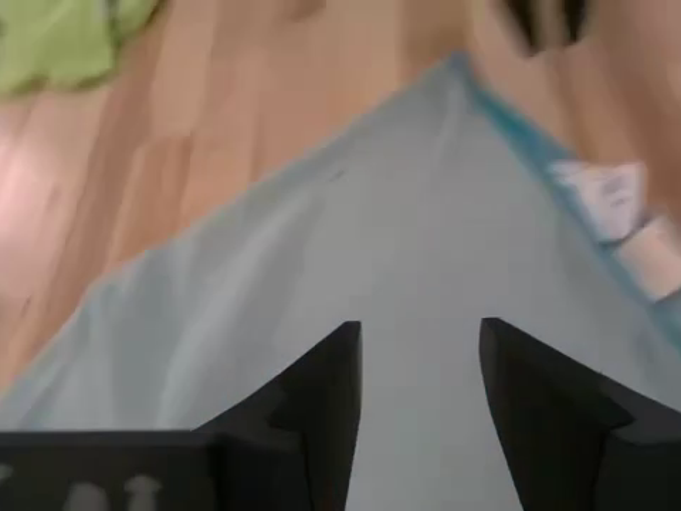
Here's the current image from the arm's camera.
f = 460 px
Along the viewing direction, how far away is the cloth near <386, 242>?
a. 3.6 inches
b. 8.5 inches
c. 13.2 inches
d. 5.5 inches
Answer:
b
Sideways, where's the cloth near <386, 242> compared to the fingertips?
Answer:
0.2 inches left.
